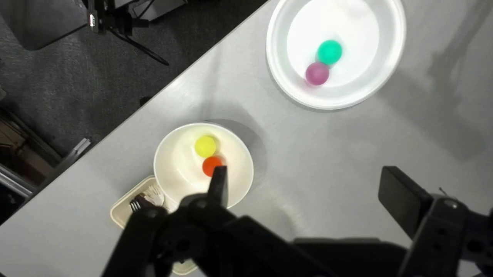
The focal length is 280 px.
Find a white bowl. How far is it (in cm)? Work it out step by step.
Position in the image: (363, 23)
Opposite edges: (266, 54), (401, 54)
Size in pixels = 401 - 266 = 135 px
Actual size ≈ 21.9 cm
Depth = focal length * actual size / size in pixels = 280 * 21.9 / 135 = 45.4 cm
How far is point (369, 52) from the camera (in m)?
0.485
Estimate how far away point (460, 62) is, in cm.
48.9
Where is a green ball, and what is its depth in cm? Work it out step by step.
Position in the image: (329, 53)
Opposite edges: (324, 63), (335, 41)
Size in pixels = sqrt((335 - 324)^2 + (63 - 41)^2) = 25 px
Actual size ≈ 3.8 cm
Depth = focal length * actual size / size in pixels = 280 * 3.8 / 25 = 42.6 cm
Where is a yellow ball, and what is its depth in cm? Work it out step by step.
Position in the image: (204, 143)
Opposite edges: (205, 135), (205, 157)
Size in pixels = 157 - 135 = 22 px
Actual size ≈ 4.0 cm
Depth = focal length * actual size / size in pixels = 280 * 4.0 / 22 = 50.9 cm
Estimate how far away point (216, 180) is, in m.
0.137
